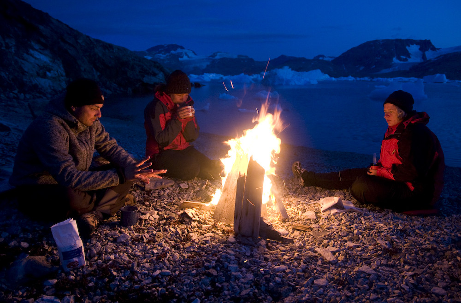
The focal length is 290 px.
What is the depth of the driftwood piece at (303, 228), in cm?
352.0
